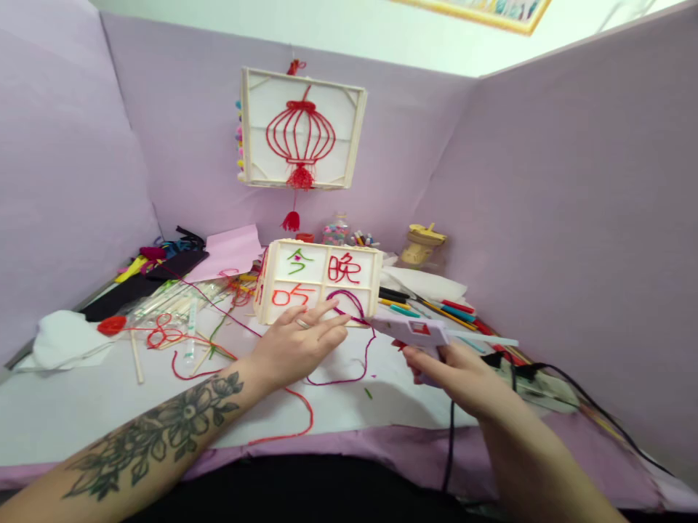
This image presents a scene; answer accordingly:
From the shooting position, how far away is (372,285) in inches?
13.54

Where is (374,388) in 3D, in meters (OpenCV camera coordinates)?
(0.034, 0.240, 0.338)

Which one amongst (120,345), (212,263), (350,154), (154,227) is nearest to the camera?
(120,345)

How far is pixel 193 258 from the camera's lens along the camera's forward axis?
0.540m

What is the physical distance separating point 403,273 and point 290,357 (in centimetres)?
41.2

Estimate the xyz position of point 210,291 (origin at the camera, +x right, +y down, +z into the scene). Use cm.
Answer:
(-28.6, 8.3, 43.1)

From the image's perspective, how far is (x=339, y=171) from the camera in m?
0.427

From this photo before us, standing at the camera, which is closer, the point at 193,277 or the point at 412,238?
the point at 193,277

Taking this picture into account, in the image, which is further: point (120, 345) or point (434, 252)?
point (434, 252)

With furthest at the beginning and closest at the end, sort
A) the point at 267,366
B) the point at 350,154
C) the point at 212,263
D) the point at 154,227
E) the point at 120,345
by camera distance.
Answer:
the point at 154,227 > the point at 212,263 > the point at 350,154 > the point at 120,345 > the point at 267,366

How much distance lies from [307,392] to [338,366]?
67mm

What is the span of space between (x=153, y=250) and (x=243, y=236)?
0.779 ft

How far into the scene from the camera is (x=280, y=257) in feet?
0.967

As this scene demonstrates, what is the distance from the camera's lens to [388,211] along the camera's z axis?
2.587 ft

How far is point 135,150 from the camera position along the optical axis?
452 mm

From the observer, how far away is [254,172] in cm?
36.6

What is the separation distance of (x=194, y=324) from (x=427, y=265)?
57.1cm

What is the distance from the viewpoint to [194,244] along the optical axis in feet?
2.019

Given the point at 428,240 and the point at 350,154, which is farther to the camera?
the point at 428,240

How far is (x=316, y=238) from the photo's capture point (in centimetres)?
72.8

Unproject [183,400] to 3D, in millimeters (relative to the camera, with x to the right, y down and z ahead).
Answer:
(-163, 185, 199)

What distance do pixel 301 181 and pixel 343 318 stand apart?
12.33 inches

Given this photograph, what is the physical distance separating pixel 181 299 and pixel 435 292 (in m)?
0.551
